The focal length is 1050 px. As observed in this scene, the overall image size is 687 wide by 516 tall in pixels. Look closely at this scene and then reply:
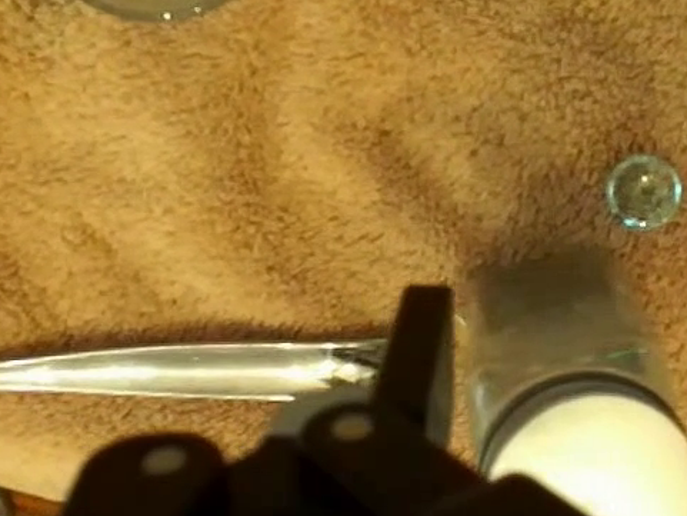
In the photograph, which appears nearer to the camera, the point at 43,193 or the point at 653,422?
the point at 653,422

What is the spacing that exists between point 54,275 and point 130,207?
2.8cm

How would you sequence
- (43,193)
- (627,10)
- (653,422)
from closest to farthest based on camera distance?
(653,422), (627,10), (43,193)

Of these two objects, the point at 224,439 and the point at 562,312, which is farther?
the point at 224,439

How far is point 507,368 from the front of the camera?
0.697 ft

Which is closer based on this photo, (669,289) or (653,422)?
(653,422)

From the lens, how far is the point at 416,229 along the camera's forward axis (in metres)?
0.287

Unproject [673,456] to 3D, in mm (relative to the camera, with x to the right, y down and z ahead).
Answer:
(61, 37, 188)

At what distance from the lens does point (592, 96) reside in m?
0.272

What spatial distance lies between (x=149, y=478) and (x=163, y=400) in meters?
0.202

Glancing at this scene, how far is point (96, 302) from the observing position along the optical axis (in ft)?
0.992

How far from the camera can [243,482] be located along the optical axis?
0.117 meters

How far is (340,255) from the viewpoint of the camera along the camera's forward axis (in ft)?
0.960

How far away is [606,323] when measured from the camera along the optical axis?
22.4 cm

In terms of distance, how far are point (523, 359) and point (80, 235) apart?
13.8cm

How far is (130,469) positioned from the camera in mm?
111

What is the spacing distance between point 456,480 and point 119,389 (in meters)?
0.211

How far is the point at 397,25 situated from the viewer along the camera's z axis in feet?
0.891

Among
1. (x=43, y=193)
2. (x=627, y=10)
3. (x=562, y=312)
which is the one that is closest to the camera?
(x=562, y=312)

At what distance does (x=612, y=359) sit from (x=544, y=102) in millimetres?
91

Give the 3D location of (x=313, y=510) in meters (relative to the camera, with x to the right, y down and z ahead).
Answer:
(-0.003, 0.027, 0.116)

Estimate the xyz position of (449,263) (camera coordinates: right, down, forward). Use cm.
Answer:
(2.9, 0.2, 28.9)
